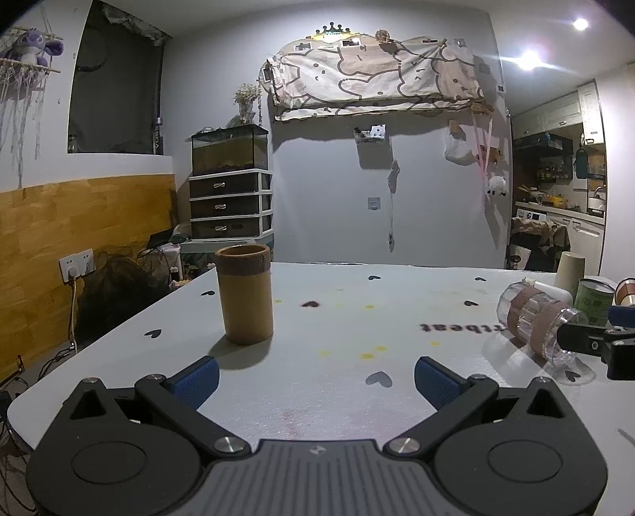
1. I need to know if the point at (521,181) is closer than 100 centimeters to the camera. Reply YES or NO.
NO
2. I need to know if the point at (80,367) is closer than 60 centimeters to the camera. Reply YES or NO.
YES
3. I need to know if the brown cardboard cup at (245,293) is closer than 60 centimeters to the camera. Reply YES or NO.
YES
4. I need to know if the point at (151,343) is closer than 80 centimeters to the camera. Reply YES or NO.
YES
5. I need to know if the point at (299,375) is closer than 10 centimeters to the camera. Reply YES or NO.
NO
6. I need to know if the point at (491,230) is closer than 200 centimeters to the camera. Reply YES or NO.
YES
